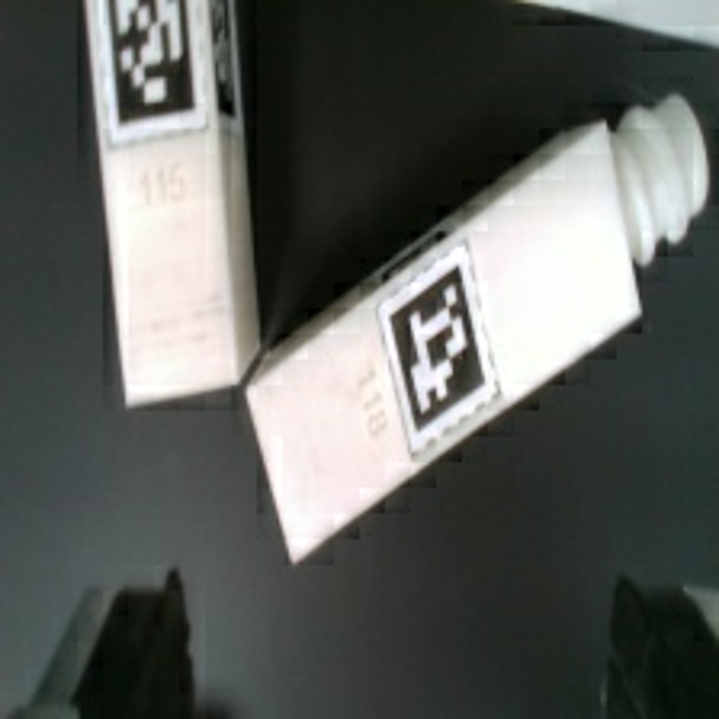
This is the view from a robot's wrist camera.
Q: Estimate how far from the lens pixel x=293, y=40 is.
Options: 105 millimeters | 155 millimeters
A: 155 millimeters
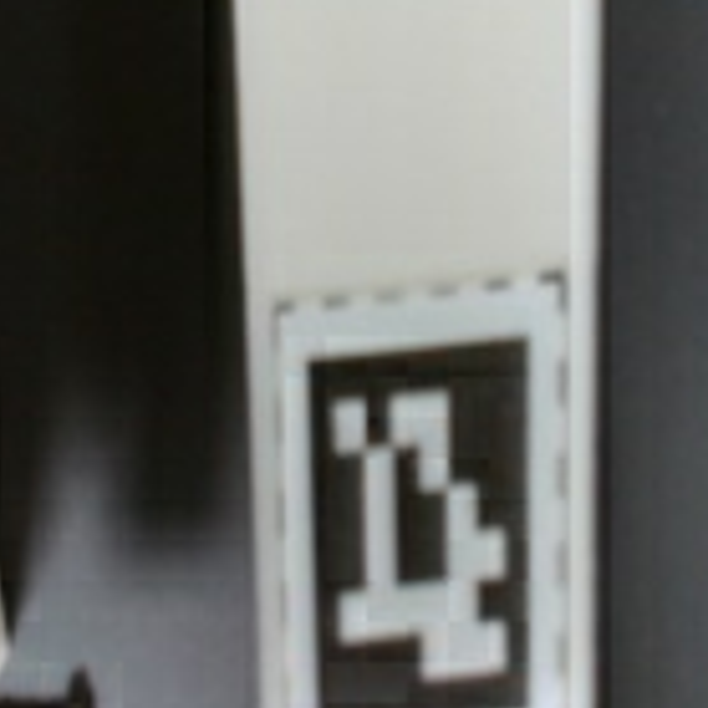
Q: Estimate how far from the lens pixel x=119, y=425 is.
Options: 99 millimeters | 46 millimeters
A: 99 millimeters
